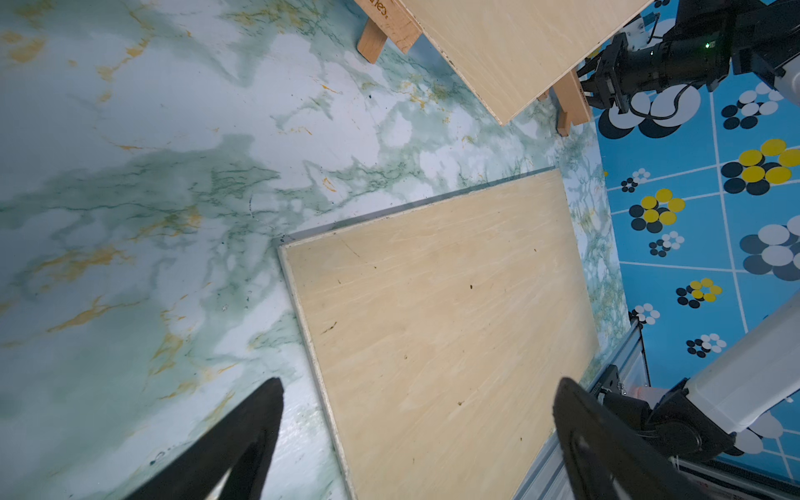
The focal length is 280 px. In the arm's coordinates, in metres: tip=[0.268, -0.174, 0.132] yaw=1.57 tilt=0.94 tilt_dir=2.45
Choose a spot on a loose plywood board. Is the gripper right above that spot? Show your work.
Loose plywood board: pixel (433, 303)
Where the gripper would land: (294, 347)
Gap right in the picture ≈ 0.120 m
Gap up in the picture ≈ 0.024 m
Picture right, in the arm's axes = (cos(yaw), sin(yaw)) = (cos(1.57), sin(1.57)) = (0.001, 1.000)
Picture up, in the arm's axes = (-sin(yaw), cos(yaw)) = (-1.000, 0.001)
Move = gap right × picture right + gap up × picture up = 0.120 × (0.001, 1.000) + 0.024 × (-1.000, 0.001) = (-0.024, 0.120) m
Target = tip + move = (0.268, -0.174) + (-0.024, 0.120) = (0.244, -0.054) m
Length of the move = √((-0.024)² + 0.120²) = 0.122 m
Lined up (within 0.02 m)? 0.122 ≥ 0.02, so no
